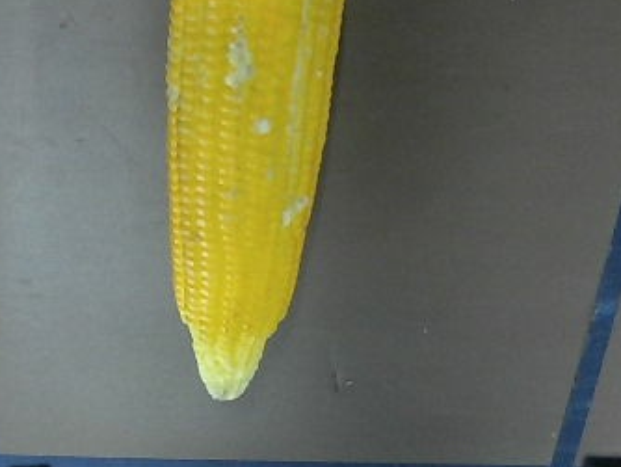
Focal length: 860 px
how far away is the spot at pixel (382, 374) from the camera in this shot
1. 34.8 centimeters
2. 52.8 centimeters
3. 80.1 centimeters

1. 34.8 centimeters

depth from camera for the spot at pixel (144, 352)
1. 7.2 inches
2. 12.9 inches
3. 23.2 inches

2. 12.9 inches

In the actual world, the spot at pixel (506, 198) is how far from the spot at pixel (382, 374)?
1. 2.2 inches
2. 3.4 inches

2. 3.4 inches

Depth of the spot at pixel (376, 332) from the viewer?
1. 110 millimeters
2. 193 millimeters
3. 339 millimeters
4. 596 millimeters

3. 339 millimeters

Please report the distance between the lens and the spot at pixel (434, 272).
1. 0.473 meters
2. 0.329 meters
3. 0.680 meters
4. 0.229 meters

2. 0.329 meters

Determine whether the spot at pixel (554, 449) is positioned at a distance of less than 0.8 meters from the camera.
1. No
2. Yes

2. Yes

